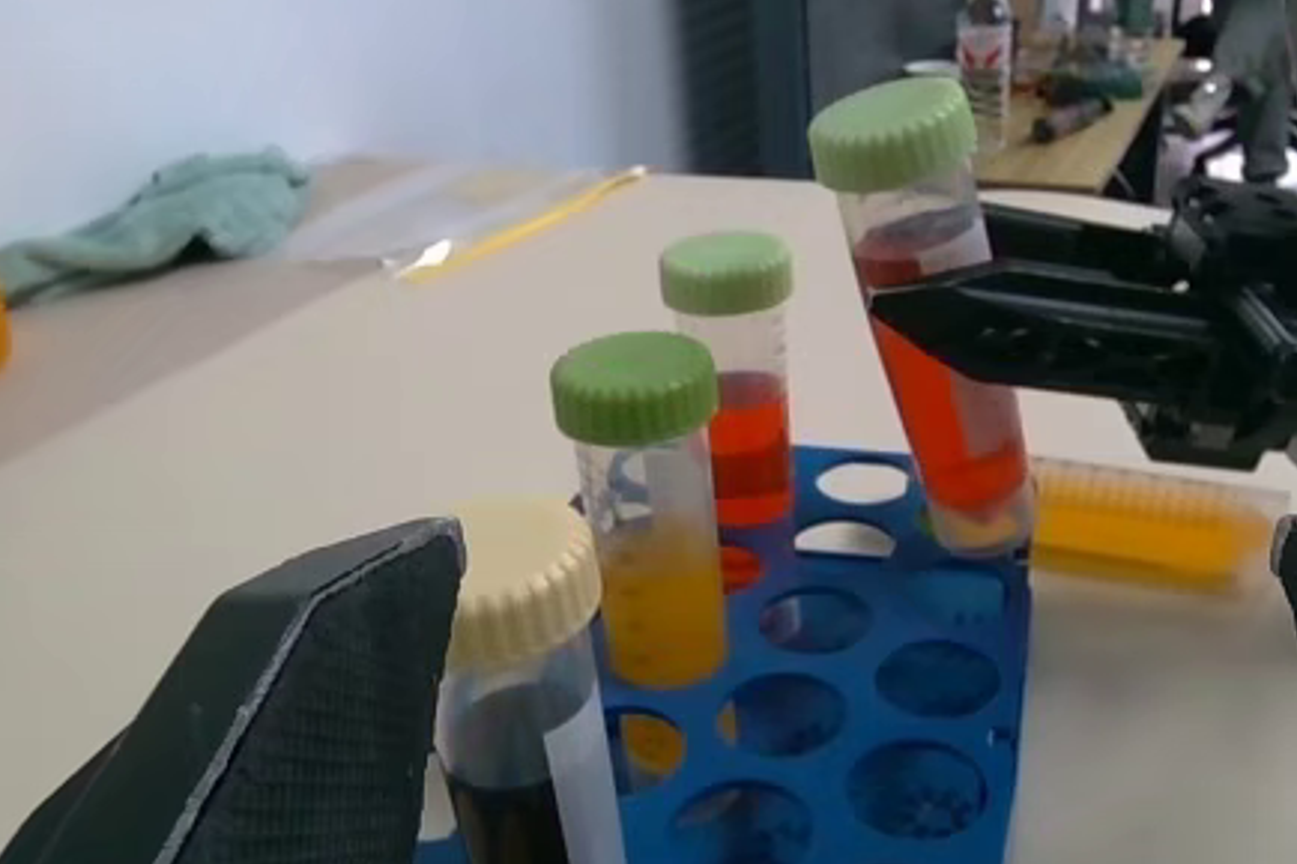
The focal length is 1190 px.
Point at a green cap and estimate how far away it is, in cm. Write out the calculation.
Pixel: (895, 136)
Opposite edges: (815, 159), (969, 111)
Size in pixels = √((969 - 815)² + (159 - 111)²) = 161 px
Physical size ≈ 3.4 cm
Depth = focal length × physical size / size in pixels = 1190 × 3.4 / 161 = 25.1 cm
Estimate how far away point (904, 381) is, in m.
0.28
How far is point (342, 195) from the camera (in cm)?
80.7
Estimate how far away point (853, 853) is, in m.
0.21
